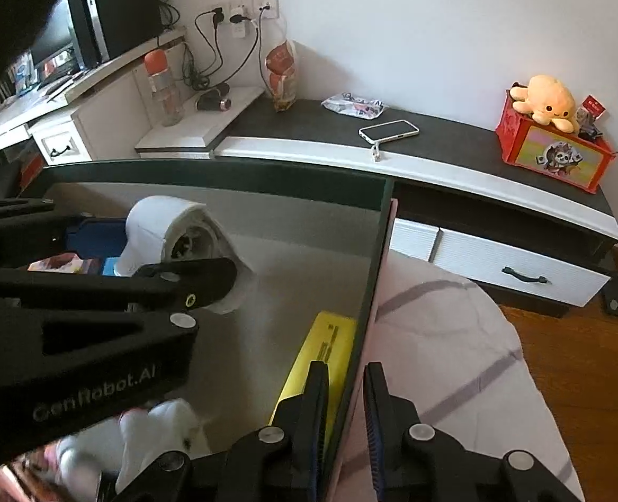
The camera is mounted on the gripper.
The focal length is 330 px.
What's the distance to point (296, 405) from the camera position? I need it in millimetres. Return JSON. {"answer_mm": 84}
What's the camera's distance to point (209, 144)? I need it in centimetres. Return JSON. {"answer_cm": 83.9}
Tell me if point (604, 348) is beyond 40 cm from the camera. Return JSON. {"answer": true}
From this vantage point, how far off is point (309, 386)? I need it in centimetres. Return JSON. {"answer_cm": 9.0}
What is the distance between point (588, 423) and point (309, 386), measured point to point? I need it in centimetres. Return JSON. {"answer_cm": 108.9}
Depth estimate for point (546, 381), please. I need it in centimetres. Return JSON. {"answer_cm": 72.9}
